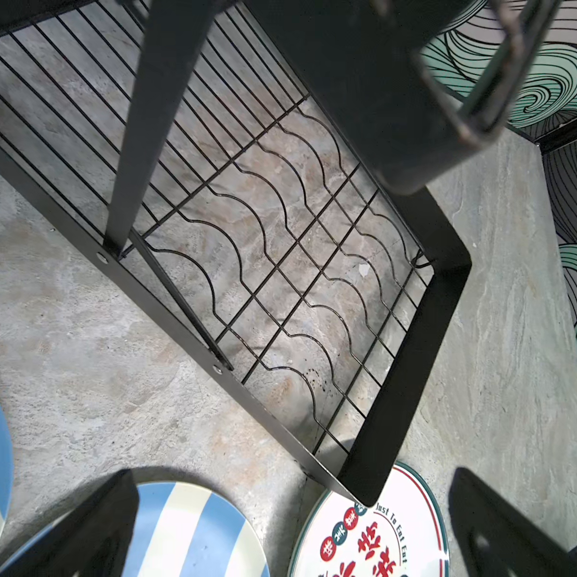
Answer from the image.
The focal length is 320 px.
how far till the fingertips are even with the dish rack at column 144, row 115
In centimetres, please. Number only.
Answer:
3.5
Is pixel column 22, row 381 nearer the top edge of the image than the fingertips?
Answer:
yes
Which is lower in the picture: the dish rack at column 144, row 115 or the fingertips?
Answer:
the fingertips
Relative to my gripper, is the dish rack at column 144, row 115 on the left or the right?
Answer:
left
